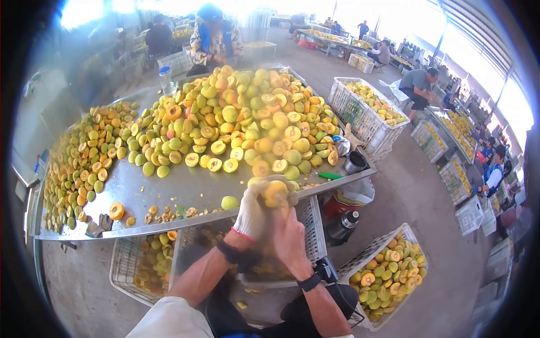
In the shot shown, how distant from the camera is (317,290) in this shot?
30.3 cm

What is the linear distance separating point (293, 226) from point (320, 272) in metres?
0.13

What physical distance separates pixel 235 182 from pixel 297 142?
0.31 m

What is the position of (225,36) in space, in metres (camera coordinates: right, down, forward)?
(-0.430, -1.157, 1.121)

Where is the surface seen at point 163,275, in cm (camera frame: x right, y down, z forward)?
(-54.8, 51.7, 59.4)

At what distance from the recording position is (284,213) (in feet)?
1.19

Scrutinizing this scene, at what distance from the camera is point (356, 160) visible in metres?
0.80

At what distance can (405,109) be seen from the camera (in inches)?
94.60

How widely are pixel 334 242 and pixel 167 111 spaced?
115.0 cm

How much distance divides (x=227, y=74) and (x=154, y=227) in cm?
72.3

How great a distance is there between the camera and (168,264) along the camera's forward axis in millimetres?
632

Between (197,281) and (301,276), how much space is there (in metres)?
0.22

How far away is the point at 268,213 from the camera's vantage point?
0.38 m

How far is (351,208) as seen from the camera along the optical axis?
0.93m

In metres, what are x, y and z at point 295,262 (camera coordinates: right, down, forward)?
(0.044, 0.194, 0.327)

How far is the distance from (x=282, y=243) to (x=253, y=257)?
74 mm

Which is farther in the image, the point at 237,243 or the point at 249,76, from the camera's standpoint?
the point at 249,76

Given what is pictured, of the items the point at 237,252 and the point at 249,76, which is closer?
the point at 237,252

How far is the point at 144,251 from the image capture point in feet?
2.20

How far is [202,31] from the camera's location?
1011mm
